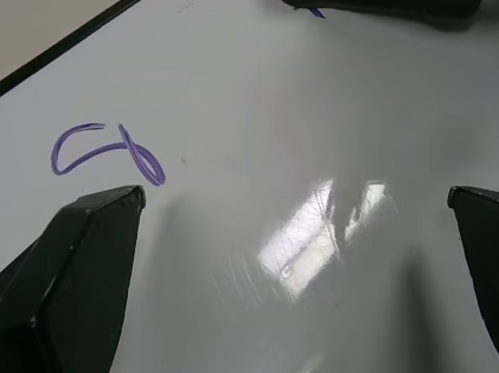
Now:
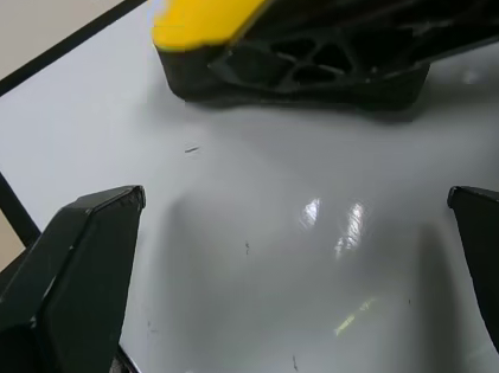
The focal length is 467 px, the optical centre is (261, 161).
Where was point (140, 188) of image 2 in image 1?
on the gripper
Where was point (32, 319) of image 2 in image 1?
on the gripper
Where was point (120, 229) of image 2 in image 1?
on the gripper
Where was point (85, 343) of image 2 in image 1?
on the gripper
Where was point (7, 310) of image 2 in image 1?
on the gripper
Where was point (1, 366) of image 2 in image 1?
on the gripper
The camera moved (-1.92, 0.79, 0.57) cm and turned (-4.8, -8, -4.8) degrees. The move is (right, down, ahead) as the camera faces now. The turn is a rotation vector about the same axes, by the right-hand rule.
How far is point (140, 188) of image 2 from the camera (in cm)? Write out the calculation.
Same point in image 1: it moves with the camera, so can't triangulate
Estimated depth ~ 9.8 cm
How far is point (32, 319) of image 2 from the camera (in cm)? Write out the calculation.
Same point in image 1: it moves with the camera, so can't triangulate
Estimated depth ~ 5.8 cm
